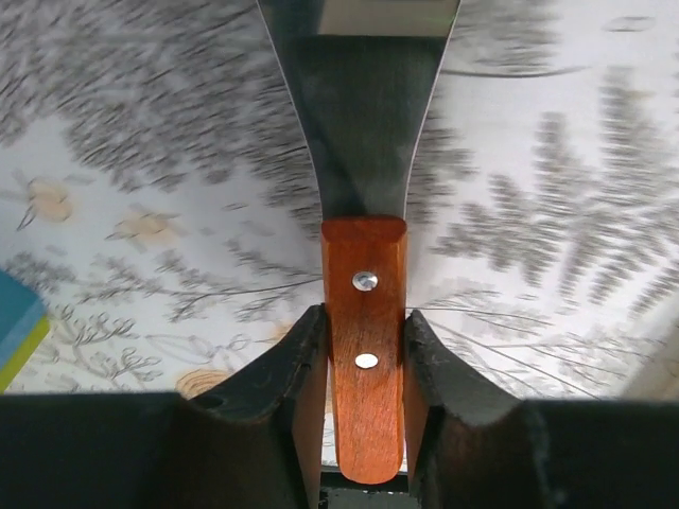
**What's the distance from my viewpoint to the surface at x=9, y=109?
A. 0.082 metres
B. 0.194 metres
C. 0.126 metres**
C

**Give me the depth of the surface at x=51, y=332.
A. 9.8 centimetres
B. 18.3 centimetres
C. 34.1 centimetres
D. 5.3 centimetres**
B

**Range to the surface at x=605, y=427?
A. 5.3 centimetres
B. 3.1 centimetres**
B

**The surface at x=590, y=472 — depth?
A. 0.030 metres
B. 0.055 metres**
A

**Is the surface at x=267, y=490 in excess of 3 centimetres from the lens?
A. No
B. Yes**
B

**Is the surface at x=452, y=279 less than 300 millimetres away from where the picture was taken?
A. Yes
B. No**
A

